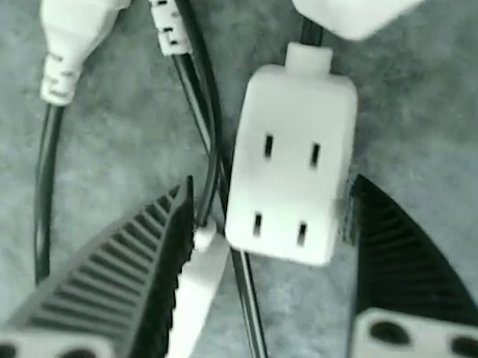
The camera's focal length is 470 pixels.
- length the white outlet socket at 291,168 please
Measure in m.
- 0.058 m
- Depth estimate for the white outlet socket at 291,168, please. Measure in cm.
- 11.9 cm
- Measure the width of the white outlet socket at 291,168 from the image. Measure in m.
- 0.030 m
